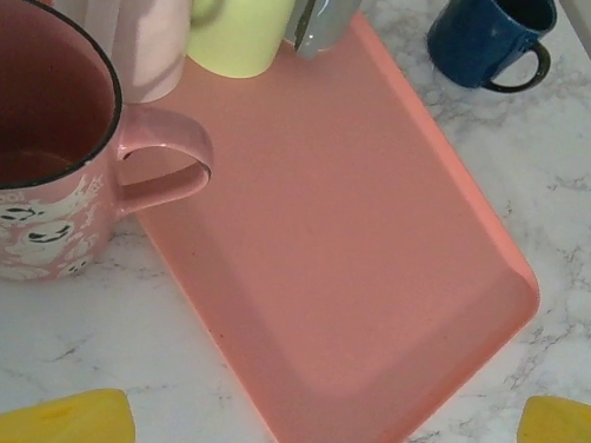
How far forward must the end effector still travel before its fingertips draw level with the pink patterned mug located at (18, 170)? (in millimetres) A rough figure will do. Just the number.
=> 187
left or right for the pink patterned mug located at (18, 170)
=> left
